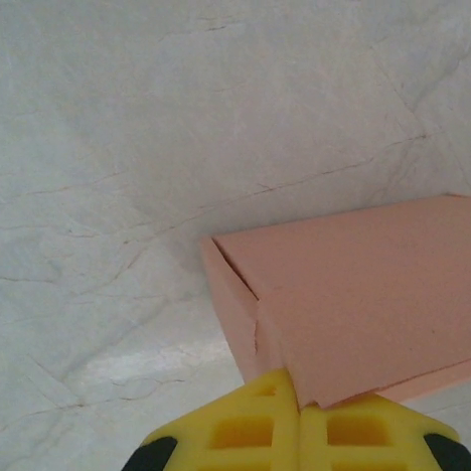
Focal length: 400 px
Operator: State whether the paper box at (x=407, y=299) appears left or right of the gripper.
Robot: Right
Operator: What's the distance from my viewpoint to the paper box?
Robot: Approx. 9.9 cm
